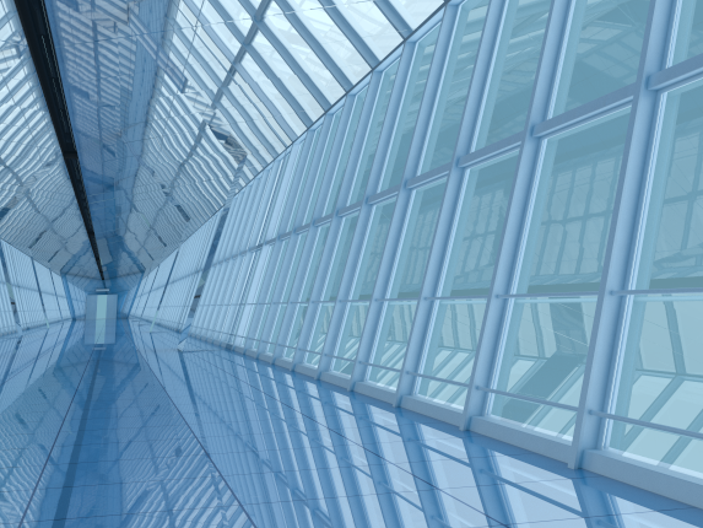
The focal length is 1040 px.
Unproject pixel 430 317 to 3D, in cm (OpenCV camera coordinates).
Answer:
(75, 47, 1030)

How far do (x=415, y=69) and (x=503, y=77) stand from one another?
3031 millimetres

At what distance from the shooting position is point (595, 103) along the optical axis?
288 inches

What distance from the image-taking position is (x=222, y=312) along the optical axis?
24.4 meters

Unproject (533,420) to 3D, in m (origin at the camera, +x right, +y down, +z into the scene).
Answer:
(4.84, 3.96, 29.56)

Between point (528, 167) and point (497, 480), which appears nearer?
point (497, 480)

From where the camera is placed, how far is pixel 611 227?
6488 mm

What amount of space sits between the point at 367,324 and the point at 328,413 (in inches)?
96.5

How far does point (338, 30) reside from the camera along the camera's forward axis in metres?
12.9

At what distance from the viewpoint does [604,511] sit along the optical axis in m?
5.11

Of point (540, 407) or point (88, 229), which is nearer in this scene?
point (540, 407)

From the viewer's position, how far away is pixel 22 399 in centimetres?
1257

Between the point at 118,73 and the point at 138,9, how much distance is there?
2890mm

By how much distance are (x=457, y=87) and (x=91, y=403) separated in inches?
812

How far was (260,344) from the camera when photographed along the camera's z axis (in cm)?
2003

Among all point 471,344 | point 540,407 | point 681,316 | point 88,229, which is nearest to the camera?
point 471,344

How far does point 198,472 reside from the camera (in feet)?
22.2

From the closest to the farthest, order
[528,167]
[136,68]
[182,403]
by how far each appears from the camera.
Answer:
[528,167], [182,403], [136,68]

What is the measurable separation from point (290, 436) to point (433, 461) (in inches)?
69.3

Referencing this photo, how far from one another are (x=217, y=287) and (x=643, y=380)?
1588cm

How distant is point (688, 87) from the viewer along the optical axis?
38830mm

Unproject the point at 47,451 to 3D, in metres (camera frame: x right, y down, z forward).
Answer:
(-2.10, 1.22, 7.99)

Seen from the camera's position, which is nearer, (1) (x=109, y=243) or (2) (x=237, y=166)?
(2) (x=237, y=166)
